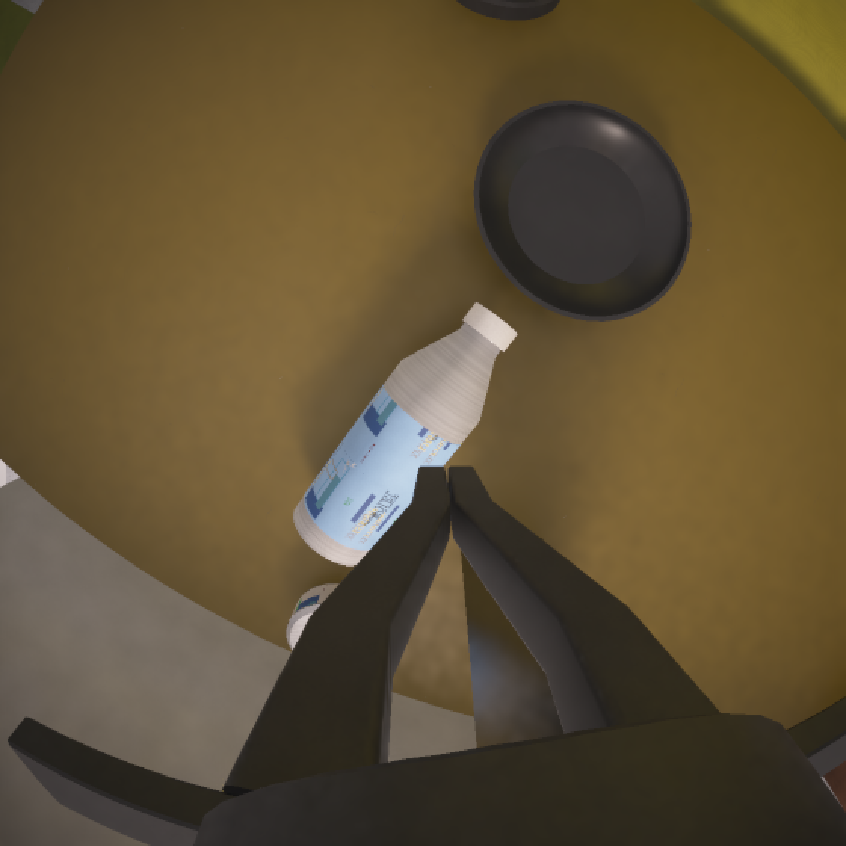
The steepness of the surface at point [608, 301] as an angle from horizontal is 46°.
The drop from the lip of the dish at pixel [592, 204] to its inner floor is 23 mm.
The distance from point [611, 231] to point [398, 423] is 185 mm.
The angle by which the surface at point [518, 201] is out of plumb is 90°.
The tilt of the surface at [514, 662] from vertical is 0°.
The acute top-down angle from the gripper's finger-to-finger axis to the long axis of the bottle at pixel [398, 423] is 54°.
